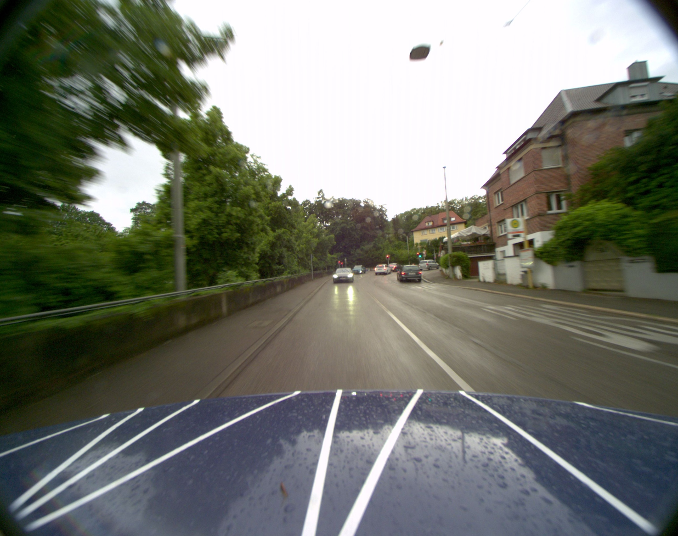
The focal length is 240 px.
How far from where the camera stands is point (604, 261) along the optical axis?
8290 mm

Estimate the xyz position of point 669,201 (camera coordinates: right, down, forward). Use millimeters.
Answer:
(12307, -2580, 8901)

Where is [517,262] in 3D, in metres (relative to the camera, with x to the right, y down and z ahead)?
(9.02, -0.42, 12.10)

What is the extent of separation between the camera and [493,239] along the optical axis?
23.5m

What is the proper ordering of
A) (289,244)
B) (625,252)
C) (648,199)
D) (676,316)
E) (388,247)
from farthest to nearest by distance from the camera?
(388,247) → (289,244) → (648,199) → (625,252) → (676,316)

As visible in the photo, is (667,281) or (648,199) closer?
(667,281)

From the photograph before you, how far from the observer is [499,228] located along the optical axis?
22.5 meters

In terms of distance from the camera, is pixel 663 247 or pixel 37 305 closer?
pixel 37 305

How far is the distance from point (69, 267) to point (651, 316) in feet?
44.1

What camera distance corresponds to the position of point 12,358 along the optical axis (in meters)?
2.55

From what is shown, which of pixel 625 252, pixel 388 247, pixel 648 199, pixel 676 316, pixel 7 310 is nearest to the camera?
pixel 7 310

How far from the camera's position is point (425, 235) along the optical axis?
74319mm

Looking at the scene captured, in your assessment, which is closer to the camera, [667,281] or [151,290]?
[151,290]

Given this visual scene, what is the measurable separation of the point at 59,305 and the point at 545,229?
815 inches

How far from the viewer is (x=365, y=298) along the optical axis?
1195 cm

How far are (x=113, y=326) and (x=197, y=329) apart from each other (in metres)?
2.13

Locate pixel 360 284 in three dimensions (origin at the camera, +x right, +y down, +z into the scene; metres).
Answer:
(1.75, 1.19, 20.59)

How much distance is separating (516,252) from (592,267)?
948 centimetres

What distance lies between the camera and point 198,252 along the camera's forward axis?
9.44 meters

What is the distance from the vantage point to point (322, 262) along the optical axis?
41.2 m

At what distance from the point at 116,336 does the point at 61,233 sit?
169 centimetres

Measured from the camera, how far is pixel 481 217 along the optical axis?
87.9 feet

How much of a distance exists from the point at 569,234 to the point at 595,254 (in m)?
1.12
